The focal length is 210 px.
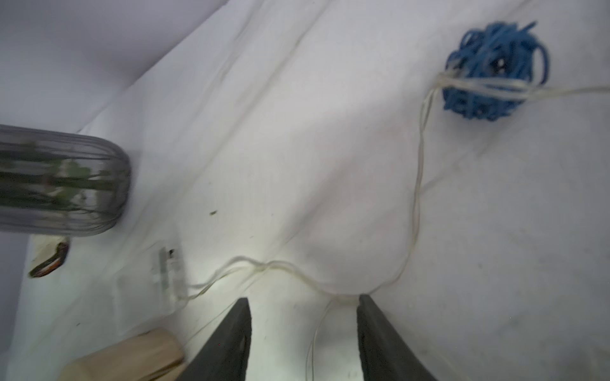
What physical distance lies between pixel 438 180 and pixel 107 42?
1.238ft

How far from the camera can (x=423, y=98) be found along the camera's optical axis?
0.10 meters

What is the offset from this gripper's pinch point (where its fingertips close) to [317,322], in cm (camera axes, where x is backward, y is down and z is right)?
(-1.7, 1.6, 0.8)

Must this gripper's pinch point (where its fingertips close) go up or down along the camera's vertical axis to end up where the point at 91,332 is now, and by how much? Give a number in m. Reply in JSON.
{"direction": "down", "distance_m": 0.103}

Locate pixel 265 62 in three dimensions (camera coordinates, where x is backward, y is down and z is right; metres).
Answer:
(-0.157, -0.086, -0.026)

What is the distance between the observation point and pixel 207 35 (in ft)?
0.66

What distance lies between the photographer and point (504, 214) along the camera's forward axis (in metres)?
0.08

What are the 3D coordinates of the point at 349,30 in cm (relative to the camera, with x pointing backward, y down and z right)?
(-12.6, -8.6, 2.8)

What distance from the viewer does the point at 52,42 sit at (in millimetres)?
254

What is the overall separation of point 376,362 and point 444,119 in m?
0.10

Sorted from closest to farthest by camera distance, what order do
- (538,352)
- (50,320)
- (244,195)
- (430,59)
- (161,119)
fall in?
1. (538,352)
2. (430,59)
3. (244,195)
4. (161,119)
5. (50,320)

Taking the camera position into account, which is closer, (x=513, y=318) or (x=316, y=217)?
(x=513, y=318)

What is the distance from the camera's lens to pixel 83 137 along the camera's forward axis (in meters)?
0.23

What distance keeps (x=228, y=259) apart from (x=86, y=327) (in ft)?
0.80

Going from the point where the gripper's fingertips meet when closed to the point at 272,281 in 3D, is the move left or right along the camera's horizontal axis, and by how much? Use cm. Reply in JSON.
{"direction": "left", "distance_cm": 1.8}

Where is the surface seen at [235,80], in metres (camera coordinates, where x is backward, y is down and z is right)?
(-0.172, -0.080, -0.053)

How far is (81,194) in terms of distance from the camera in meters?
0.22

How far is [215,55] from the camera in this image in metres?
0.19

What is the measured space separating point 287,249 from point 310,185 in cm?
3.8

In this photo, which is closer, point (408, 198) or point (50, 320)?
point (408, 198)

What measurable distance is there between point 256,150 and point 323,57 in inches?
2.75

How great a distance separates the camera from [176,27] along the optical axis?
0.25 metres

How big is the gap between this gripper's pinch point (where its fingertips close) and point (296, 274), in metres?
0.03

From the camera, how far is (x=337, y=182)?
0.12 m

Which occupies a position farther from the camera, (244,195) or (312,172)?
(244,195)

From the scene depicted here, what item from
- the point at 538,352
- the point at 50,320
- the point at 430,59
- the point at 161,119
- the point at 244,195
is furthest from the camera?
the point at 50,320

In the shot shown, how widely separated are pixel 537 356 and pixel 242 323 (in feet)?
0.34
